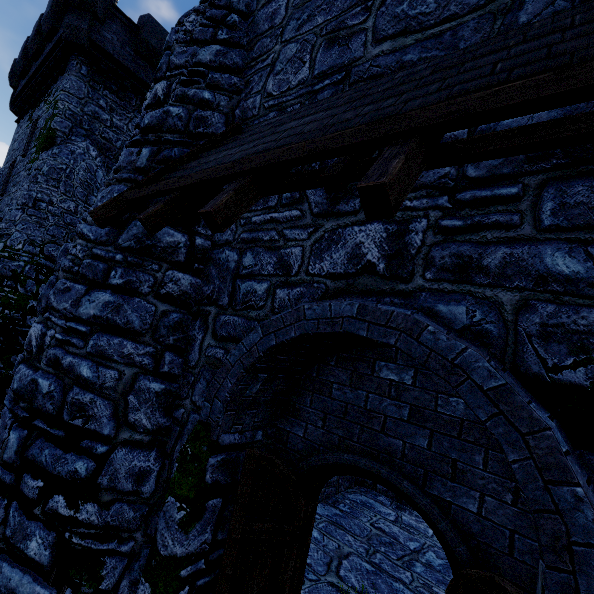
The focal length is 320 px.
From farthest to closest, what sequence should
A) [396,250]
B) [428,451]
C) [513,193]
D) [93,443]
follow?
[93,443] → [428,451] → [396,250] → [513,193]

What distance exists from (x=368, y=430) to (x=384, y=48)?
13.2ft

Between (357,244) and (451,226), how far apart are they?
31.2 inches

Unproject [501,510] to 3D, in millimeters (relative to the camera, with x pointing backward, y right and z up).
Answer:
(-2681, 1716, -1795)

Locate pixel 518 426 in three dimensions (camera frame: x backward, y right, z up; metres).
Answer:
(-1.90, 1.31, -0.77)

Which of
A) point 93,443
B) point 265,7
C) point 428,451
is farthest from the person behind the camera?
point 265,7

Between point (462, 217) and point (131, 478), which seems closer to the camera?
point (462, 217)

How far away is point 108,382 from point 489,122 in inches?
171

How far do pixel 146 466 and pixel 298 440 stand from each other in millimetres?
1823

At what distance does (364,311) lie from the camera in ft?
8.74

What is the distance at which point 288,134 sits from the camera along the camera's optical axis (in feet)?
9.55

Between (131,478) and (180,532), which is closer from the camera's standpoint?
(180,532)

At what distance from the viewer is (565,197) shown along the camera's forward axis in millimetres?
2112

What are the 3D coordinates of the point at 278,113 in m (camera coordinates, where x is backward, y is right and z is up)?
(-4.15, -0.24, 2.36)

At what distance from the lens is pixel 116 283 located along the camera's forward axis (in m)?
4.14

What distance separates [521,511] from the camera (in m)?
2.61

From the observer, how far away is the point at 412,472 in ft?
10.3

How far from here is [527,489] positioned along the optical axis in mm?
1806

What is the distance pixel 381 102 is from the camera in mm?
2434

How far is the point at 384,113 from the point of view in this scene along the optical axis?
2.16m

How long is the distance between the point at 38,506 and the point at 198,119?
17.3 feet

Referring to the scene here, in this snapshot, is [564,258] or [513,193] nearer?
[564,258]

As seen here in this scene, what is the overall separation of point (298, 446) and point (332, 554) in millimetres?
4158
